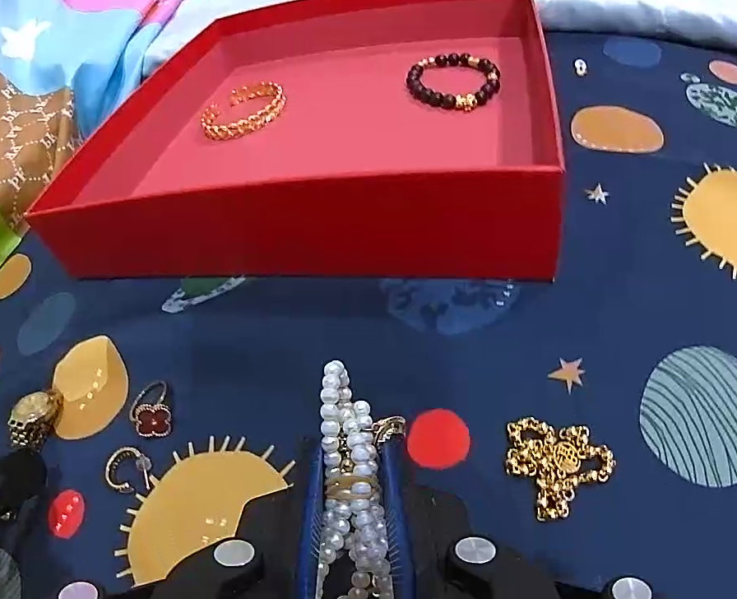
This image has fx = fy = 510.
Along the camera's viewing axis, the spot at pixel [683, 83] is 0.25 meters out.
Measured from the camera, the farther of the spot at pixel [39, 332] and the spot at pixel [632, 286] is the spot at pixel [39, 332].
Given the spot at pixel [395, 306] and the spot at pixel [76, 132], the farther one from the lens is the spot at pixel [76, 132].
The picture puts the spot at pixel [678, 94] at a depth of 0.25 meters.
